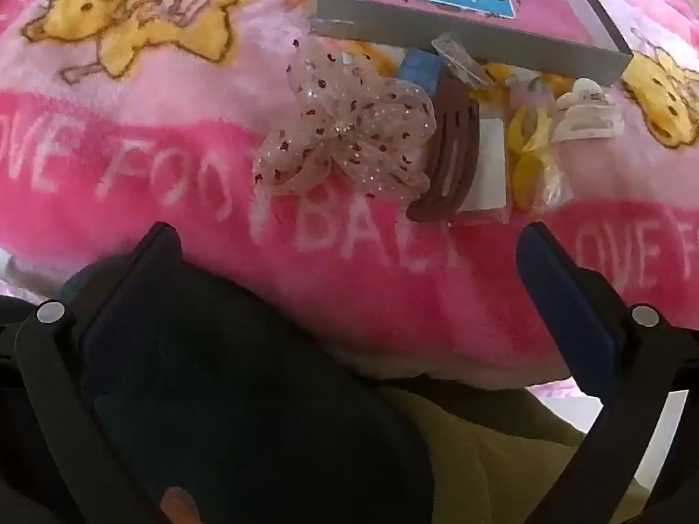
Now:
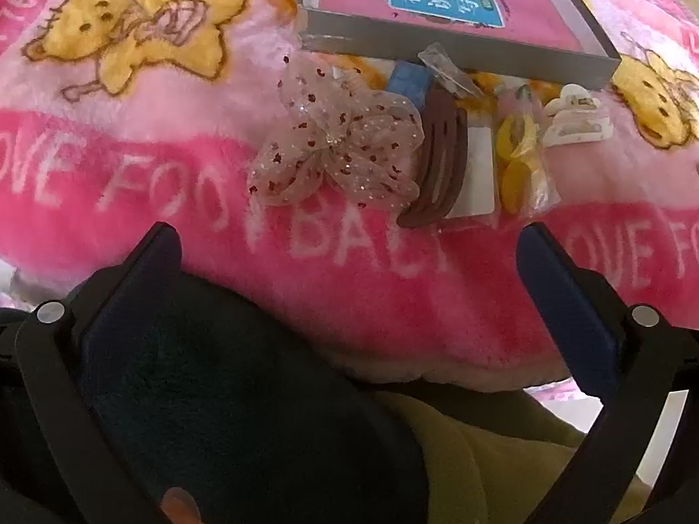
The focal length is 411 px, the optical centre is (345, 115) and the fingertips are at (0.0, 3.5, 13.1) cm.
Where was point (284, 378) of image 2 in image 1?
[289, 377]
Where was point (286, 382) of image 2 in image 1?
[292, 381]
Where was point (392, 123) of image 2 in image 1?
[404, 112]
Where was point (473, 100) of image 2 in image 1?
[485, 91]
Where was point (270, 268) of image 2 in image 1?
[275, 260]
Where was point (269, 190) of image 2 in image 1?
[275, 179]
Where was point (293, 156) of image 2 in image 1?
[301, 144]
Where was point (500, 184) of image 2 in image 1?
[511, 178]
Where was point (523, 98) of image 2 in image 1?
[537, 91]
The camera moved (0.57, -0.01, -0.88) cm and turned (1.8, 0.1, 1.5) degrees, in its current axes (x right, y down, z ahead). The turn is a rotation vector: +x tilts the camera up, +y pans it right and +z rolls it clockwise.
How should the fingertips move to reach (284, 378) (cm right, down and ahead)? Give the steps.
In image 1: (289, 377)
Lens distortion: too large to triangulate
Depth by eye ≈ 15.7 cm
Right of the camera ≈ -2.8 cm
Down from the camera ≈ 11.9 cm
From the fingertips = (right, down, depth) - fingertips = (-2.8, 11.9, 15.7) - (0.0, 3.5, 13.1) = (-2.8, 8.4, 2.6) cm
Is that point where the fingertips would close? no
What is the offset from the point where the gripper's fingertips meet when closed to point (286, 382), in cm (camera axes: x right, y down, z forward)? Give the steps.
In image 1: (292, 381)
Lens distortion: too large to triangulate
Depth by eye ≈ 15.5 cm
Right of the camera ≈ -2.7 cm
Down from the camera ≈ 12.0 cm
From the fingertips = (right, down, depth) - fingertips = (-2.7, 12.0, 15.5) - (0.0, 3.5, 13.1) = (-2.7, 8.5, 2.4) cm
Is that point where the fingertips would close? no
